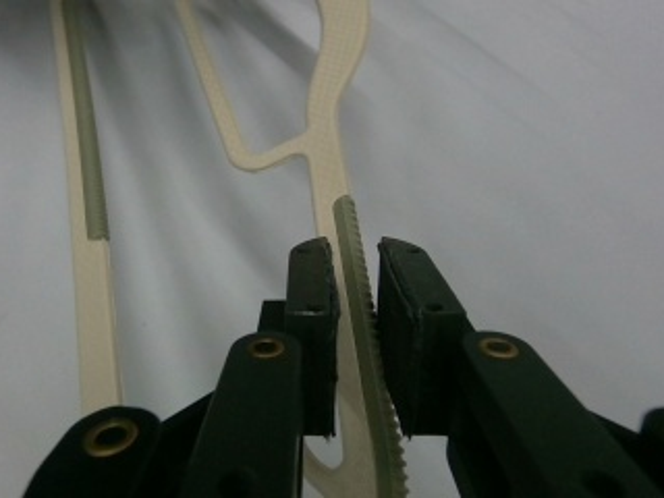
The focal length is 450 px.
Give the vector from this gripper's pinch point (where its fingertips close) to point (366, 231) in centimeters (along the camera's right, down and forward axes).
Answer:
(0.9, -1.4, 7.2)

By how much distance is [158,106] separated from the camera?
20.5 cm

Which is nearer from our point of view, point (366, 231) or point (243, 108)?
point (366, 231)

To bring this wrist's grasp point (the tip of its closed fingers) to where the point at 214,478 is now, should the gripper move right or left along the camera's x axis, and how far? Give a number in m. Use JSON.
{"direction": "left", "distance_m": 0.016}

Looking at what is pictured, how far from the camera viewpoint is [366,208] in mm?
189

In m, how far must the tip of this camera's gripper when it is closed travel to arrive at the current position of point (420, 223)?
0.083

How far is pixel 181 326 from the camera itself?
0.535 feet

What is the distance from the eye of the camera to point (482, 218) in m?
0.190

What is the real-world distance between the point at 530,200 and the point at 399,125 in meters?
0.066

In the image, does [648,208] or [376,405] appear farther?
[648,208]

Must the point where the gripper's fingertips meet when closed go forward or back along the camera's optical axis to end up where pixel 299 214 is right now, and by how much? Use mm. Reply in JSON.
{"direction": "forward", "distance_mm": 73}

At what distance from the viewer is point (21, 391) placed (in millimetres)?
150

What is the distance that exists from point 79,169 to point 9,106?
55mm

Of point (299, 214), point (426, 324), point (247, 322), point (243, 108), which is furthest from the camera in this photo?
point (243, 108)

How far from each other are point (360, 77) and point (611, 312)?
148 mm

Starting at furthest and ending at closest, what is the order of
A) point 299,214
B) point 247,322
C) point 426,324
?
1. point 299,214
2. point 247,322
3. point 426,324

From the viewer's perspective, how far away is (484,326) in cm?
17.0

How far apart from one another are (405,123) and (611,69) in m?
0.113

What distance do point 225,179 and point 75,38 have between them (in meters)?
0.116

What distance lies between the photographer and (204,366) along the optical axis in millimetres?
157

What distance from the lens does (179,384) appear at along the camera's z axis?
0.506ft

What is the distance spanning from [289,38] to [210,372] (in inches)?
6.60

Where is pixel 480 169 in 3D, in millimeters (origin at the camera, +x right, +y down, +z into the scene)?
(65, -35, 200)

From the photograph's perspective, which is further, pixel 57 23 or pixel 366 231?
pixel 57 23

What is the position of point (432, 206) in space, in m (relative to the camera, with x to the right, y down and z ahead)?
(0.042, -0.018, 0.191)

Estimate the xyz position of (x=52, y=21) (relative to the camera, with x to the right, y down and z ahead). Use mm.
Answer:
(-143, -117, 224)

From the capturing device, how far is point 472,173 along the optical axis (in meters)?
0.199
